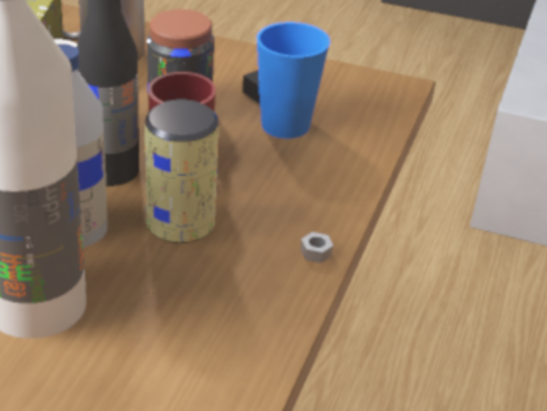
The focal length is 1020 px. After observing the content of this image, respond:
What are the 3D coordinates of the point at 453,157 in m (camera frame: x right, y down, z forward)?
(0.415, -0.110, 2.432)

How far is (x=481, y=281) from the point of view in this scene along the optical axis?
6.838 ft

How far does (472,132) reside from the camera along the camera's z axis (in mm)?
2523

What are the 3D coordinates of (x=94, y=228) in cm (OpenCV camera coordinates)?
(-16.6, 2.1, 94.2)

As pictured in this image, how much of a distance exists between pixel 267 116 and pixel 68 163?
372mm

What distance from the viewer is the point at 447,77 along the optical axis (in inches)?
107.37

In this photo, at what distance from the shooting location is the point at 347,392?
1817mm

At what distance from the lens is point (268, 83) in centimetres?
107.4

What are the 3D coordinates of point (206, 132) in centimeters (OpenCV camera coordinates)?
(-5.9, -6.4, 89.5)

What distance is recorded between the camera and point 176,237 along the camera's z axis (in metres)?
0.951

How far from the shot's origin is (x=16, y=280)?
0.806 metres

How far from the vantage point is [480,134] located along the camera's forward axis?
99.18 inches

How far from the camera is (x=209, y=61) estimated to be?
1.088 metres

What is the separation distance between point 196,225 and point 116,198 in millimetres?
108
